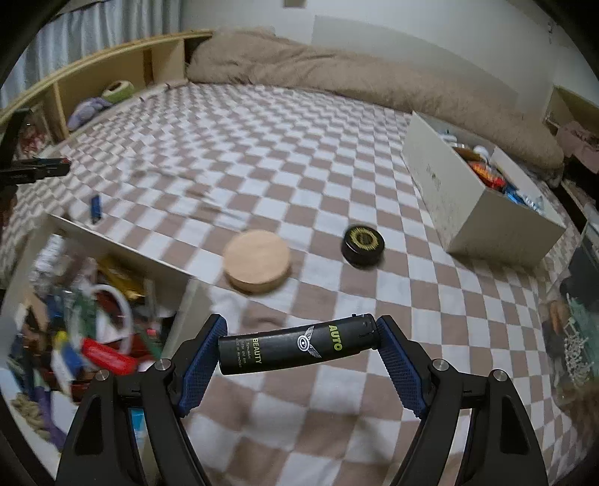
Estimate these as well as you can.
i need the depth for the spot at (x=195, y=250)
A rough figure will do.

It's roughly 26 centimetres from the lens.

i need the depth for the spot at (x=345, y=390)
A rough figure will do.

It's roughly 17 centimetres from the lens.

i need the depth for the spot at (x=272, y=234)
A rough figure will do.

It's roughly 26 centimetres from the lens.

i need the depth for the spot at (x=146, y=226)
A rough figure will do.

It's roughly 27 centimetres from the lens.

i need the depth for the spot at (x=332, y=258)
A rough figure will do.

It's roughly 27 centimetres from the lens.

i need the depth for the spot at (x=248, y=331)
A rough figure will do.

It's roughly 20 centimetres from the lens.

